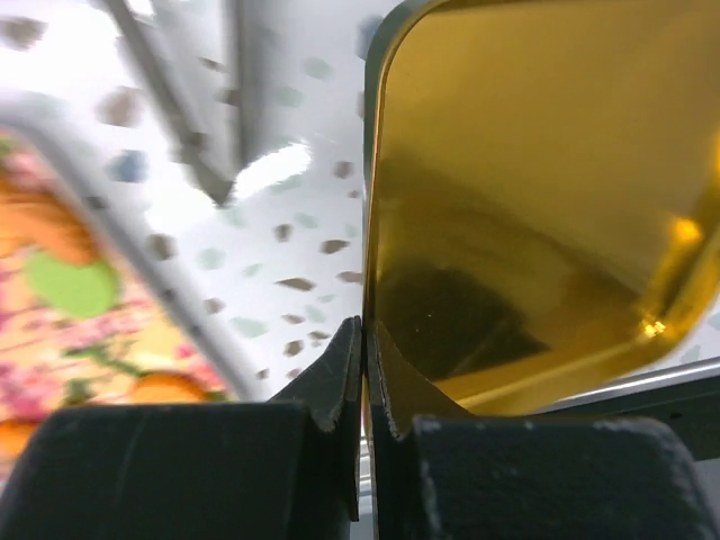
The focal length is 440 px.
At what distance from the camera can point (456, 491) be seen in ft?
0.099

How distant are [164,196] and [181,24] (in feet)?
0.244

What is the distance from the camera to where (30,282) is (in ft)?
0.742

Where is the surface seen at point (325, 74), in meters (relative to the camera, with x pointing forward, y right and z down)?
(0.169, -0.017, -0.077)

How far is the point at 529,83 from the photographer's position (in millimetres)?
157

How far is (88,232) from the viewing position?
0.191 metres

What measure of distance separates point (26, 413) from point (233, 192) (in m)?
0.239

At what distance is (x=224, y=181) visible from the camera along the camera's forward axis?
7.76 inches

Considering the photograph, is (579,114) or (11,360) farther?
(11,360)

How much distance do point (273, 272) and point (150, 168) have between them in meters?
0.074

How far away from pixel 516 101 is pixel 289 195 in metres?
0.101

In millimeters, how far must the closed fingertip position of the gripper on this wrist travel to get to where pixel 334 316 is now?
93

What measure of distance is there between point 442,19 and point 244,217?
0.389 ft

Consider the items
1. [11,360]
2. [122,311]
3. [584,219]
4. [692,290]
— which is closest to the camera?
[584,219]

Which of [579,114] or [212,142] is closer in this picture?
[579,114]

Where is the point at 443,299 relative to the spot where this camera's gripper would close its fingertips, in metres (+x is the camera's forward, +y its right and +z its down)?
(0.044, 0.034, -0.008)

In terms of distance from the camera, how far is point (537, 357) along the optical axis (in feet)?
0.728

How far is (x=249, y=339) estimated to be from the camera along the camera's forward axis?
0.254 metres

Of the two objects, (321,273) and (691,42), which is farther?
(321,273)

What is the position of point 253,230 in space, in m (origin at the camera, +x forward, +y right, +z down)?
(0.211, -0.055, -0.022)

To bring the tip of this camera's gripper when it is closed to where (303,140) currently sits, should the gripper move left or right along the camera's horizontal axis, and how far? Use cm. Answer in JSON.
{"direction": "left", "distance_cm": 2.6}

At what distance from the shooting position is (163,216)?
20.9 centimetres

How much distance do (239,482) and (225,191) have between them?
18.6 cm

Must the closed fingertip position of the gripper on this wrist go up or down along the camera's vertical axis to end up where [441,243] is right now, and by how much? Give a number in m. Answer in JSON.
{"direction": "up", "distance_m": 0.031}

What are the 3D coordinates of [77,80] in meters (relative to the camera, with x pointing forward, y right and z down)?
(0.174, -0.116, -0.078)

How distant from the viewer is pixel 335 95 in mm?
173

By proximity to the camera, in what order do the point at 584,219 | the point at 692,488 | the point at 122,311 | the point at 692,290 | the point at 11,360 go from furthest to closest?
1. the point at 11,360
2. the point at 122,311
3. the point at 692,290
4. the point at 584,219
5. the point at 692,488
